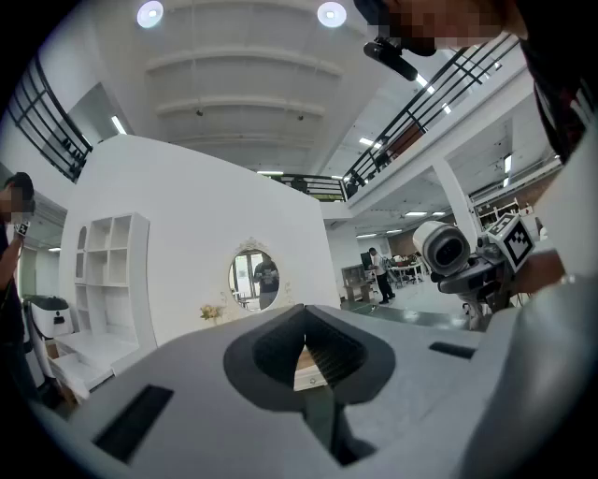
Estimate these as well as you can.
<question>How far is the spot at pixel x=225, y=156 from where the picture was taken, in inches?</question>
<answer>192.3</answer>
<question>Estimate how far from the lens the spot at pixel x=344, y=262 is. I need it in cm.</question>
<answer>464.5</answer>
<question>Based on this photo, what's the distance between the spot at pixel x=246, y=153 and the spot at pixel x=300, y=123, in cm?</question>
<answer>243.1</answer>
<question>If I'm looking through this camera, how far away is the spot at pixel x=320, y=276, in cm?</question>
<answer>139.9</answer>
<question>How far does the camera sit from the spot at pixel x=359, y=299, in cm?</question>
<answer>400.4</answer>
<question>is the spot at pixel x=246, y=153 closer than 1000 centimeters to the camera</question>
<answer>yes</answer>
